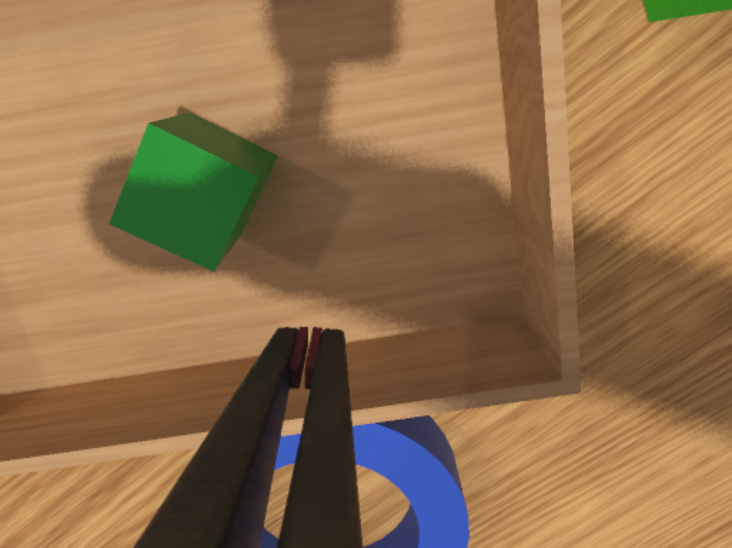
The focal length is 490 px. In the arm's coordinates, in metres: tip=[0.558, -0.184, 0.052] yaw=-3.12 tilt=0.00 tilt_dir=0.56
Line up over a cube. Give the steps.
Cube: pixel (191, 189)
Spot straight below the gripper: (330, 237)
Error right in the picture: about -0.038 m
Error up in the picture: about 0.025 m
Picture right, in the arm's axes = (cos(yaw), sin(yaw)) = (cos(-3.12), sin(-3.12)) = (-1.000, -0.022)
Picture up, in the arm's axes = (-sin(yaw), cos(yaw)) = (0.022, -1.000)
Move = error right * picture right + error up * picture up = -0.038 * (-1.000, -0.022) + 0.025 * (0.022, -1.000) = (0.039, -0.024) m
Goal = tip + move = (0.558, -0.184) + (0.039, -0.024) = (0.597, -0.208) m
Distance to move = sqrt(0.039^2 + (-0.024)^2) = 0.046 m
Lined up before moving (within 0.02 m)? 0.046 >= 0.02, so no
